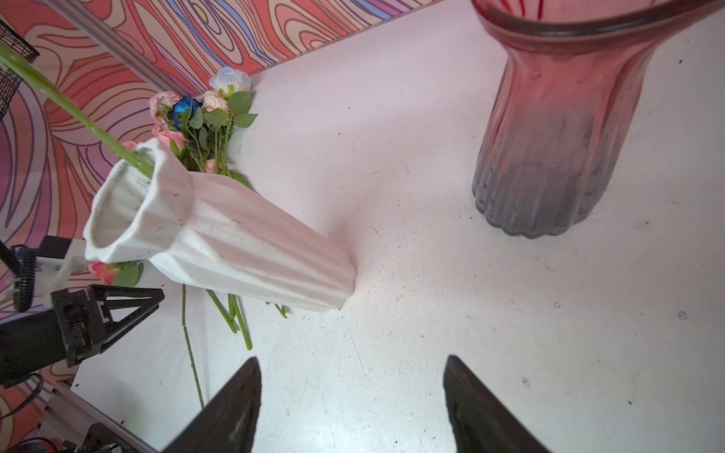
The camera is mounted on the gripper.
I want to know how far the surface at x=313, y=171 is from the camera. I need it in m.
about 0.421 meters
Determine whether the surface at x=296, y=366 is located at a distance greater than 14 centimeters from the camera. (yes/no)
yes
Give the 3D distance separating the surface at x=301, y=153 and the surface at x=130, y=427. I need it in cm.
about 50.7 centimeters
